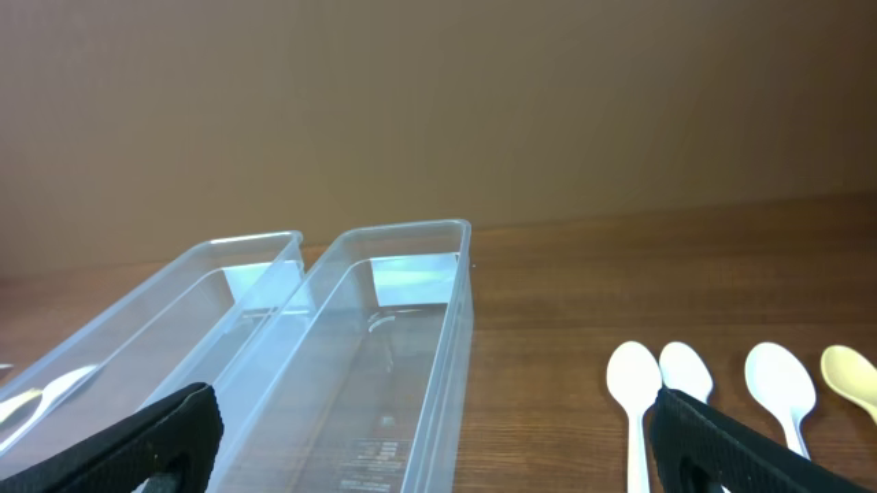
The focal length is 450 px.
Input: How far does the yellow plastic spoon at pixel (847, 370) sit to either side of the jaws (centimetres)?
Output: Right 28.1 cm.
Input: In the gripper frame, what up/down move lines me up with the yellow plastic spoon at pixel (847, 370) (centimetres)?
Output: Down 13.2 cm.
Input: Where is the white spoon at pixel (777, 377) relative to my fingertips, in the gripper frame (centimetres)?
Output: Right 23.5 cm / down 13.7 cm / forward 16.7 cm.
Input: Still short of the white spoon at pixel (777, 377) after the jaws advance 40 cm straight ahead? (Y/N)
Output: N.
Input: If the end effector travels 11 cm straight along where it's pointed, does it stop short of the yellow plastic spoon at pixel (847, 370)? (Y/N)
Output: Y.
